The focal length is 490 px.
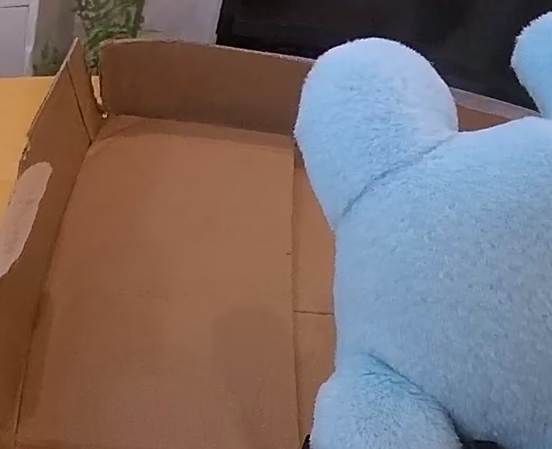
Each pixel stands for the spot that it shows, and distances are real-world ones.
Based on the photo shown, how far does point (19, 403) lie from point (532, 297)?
31.8cm

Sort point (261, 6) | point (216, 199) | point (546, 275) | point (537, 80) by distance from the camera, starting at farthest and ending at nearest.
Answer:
1. point (261, 6)
2. point (216, 199)
3. point (537, 80)
4. point (546, 275)

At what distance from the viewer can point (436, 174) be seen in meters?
0.099

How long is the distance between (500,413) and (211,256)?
315mm

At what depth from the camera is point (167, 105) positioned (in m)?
0.459

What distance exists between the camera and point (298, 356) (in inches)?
13.79

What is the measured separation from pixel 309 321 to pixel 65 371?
0.599 feet

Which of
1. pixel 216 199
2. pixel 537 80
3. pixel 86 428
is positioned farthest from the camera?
pixel 216 199

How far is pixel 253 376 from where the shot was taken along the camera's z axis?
1.109 feet

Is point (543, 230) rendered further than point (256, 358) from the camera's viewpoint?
No

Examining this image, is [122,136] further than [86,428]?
Yes

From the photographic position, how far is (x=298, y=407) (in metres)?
0.328

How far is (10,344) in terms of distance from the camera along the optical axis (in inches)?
11.37

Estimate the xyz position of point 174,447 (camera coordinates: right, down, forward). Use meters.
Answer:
(-0.072, 0.140, 0.300)

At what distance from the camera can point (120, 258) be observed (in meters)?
0.377

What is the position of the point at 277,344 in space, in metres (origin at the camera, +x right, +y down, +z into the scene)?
(0.000, 0.086, 0.354)

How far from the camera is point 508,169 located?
9.2 cm

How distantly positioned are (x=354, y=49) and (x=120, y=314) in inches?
11.42

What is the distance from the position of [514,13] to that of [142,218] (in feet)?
4.486

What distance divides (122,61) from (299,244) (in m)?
0.236

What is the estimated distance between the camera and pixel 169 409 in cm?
31.6

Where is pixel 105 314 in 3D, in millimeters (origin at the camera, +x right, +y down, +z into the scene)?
(-126, 60, 350)

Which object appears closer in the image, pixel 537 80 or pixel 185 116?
pixel 537 80
